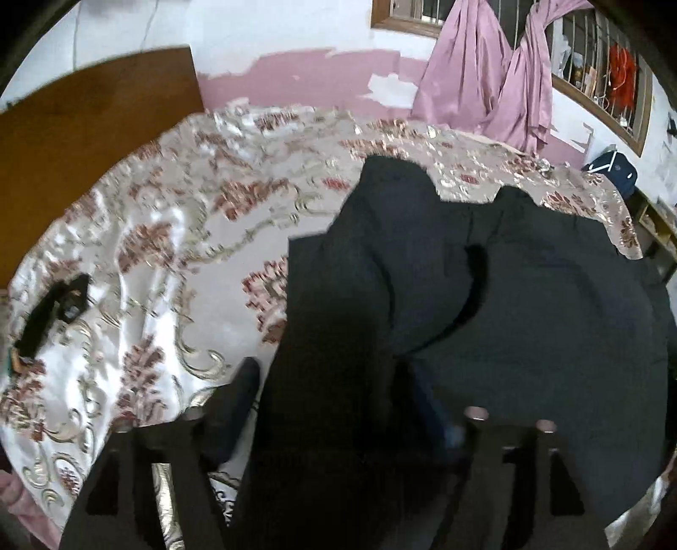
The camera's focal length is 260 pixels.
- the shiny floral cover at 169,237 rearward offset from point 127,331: 12.3 cm
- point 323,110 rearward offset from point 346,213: 65.2 cm
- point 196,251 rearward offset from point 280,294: 7.6 cm
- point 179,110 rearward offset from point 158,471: 66.0 cm
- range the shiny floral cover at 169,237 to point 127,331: 19.8 cm
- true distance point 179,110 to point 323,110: 66.7 cm
